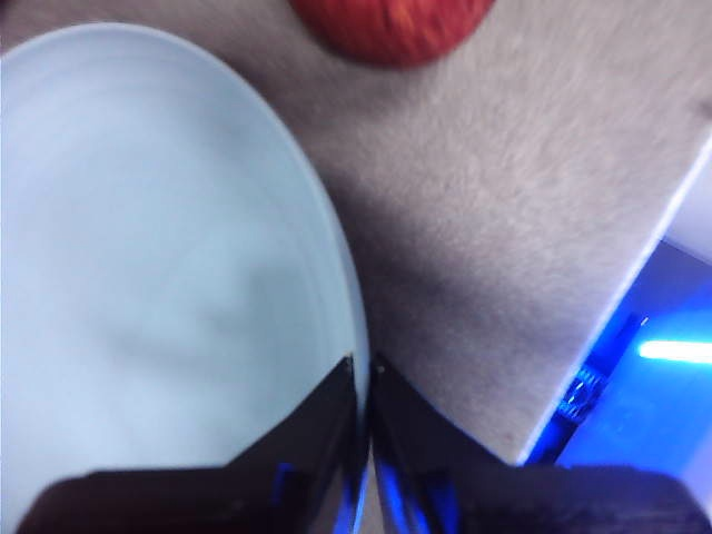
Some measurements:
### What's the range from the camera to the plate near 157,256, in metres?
0.178 metres

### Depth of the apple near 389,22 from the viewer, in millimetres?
150 millimetres

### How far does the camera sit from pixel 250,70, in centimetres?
18.5 centimetres

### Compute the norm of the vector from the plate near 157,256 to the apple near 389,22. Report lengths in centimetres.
10.9 centimetres

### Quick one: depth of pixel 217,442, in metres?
0.172 metres

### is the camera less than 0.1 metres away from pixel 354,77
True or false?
False

